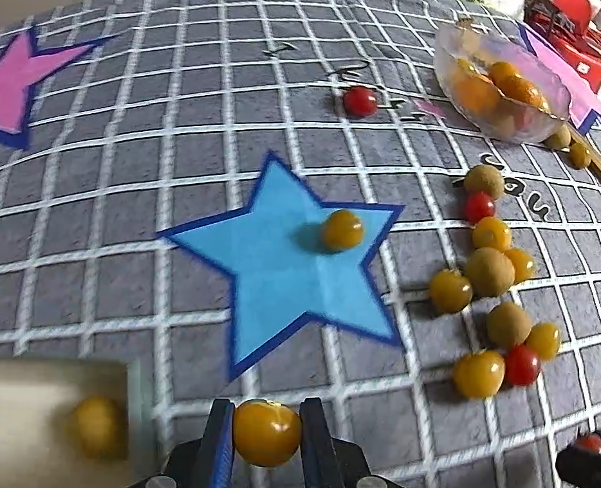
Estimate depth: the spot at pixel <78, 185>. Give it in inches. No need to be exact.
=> The spot at pixel <78, 185> sits about 8 inches away.
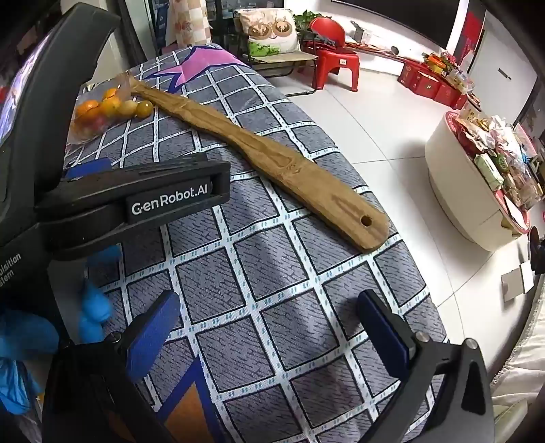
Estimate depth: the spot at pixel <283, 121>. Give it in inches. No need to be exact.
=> The spot at pixel <283, 121> sits about 8 inches away.
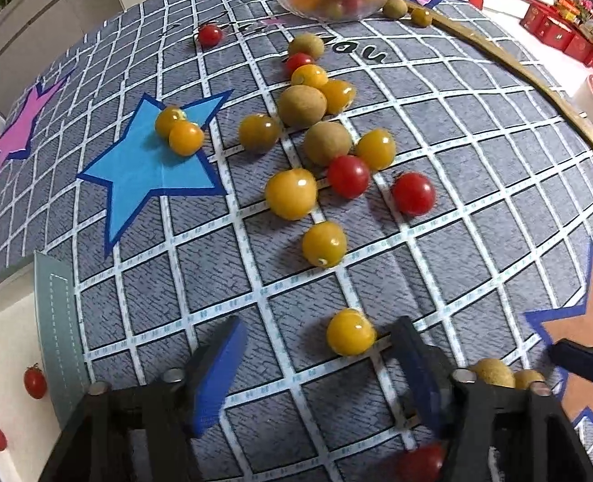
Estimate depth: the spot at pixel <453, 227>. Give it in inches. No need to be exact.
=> The spot at pixel <453, 227> sits about 5 inches away.
